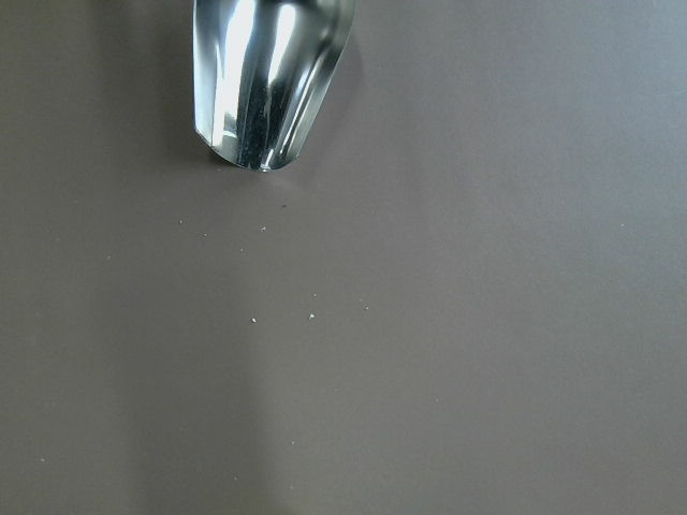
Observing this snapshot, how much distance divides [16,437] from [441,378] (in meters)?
0.294

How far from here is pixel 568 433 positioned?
13.50 inches

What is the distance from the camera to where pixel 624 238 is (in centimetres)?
34.2

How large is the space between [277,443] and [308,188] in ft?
0.579

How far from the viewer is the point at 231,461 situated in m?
0.340

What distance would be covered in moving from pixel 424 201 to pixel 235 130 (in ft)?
0.440

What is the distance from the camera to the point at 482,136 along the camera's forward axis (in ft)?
1.116

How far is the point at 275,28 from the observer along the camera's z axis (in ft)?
1.012

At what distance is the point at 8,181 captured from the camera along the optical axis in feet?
1.101

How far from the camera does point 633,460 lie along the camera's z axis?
0.344 metres

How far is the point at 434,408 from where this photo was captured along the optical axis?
342 mm

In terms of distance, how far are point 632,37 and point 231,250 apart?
0.313 meters

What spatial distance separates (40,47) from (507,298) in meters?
0.361

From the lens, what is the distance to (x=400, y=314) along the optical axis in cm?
34.1

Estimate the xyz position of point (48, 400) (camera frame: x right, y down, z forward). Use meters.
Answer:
(-0.202, 0.099, 0.338)

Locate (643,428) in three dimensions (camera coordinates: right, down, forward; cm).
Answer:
(20.7, 12.0, 34.4)

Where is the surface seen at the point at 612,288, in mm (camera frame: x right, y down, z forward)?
(185, 22, 342)

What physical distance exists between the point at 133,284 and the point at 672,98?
0.392 metres
